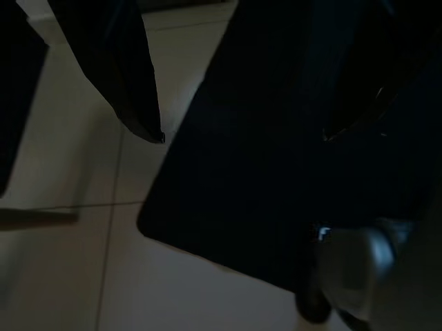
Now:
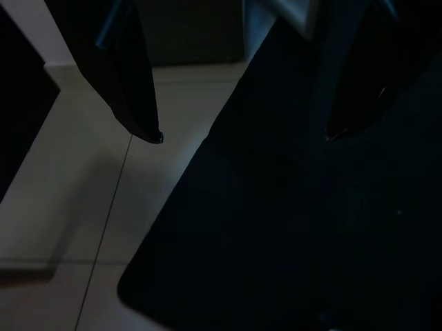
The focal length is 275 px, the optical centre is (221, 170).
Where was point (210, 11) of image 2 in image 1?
out of view
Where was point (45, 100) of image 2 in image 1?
[35, 57]
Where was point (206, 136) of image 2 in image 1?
[203, 79]
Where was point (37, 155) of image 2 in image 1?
[40, 114]
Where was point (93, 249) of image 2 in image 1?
[110, 193]
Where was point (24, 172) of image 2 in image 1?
[31, 131]
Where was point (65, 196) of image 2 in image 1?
[74, 149]
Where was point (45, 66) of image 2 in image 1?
[30, 21]
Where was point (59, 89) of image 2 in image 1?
[47, 45]
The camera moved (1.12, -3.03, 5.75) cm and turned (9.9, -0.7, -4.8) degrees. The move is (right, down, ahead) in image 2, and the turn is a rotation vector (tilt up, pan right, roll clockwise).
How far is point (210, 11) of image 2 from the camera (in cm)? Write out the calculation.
In image 1: out of view, so can't triangulate
Depth by eye ~ 81.0 cm
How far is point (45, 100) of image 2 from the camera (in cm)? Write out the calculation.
In image 1: (35, 57)
Lens distortion: small
With the camera's turn undone = (35, 57) rotated by (-9.9, 0.7, 4.8) degrees = (58, 96)
Parallax in x = 58 - 45 = 13 px
Pixels from centre = 58 - 221 = -163 px
Depth = (focal length * move right - pixels from centre * move ahead) / parallax = (275 * 1.12 - (-163) * 5.75) / 13 = (308 - (-937.25)) / 13 = 1245.25 / 13 = 95.8 cm
